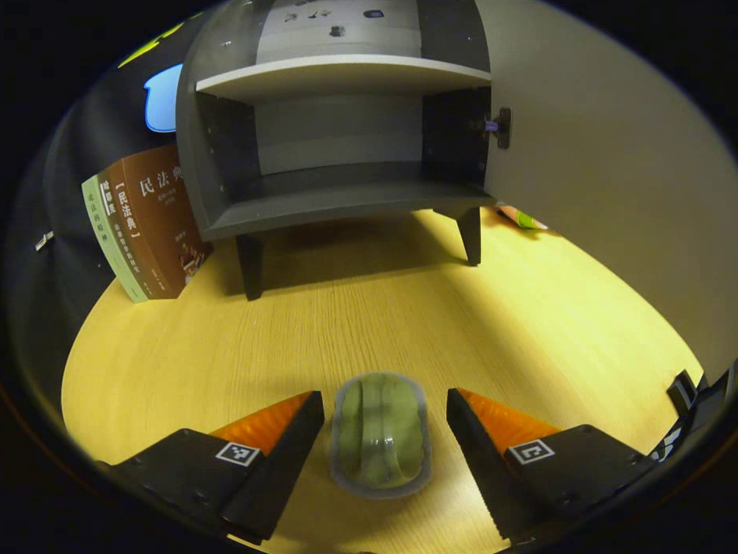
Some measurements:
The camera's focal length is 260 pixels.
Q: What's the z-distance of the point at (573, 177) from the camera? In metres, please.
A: 0.153
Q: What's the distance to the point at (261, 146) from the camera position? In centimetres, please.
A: 42.3
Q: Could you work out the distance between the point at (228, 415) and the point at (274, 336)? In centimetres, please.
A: 11.7
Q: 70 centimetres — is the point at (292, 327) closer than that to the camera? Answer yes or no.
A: Yes
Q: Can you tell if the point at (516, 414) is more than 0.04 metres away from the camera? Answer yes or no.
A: Yes
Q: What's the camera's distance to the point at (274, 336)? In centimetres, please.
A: 26.7
